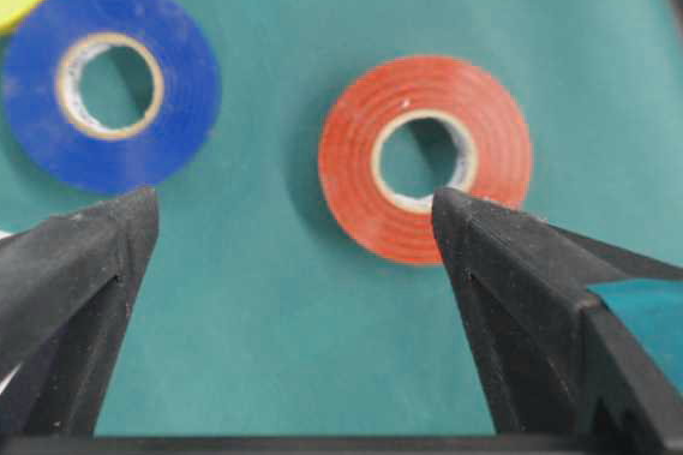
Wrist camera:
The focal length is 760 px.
How much distance separates the camera from the red tape @ column 447, row 90? Report lengths in inches. Just the number. 11
Does the blue tape @ column 89, row 162 surpass 6.4 inches in width? (yes/no) no
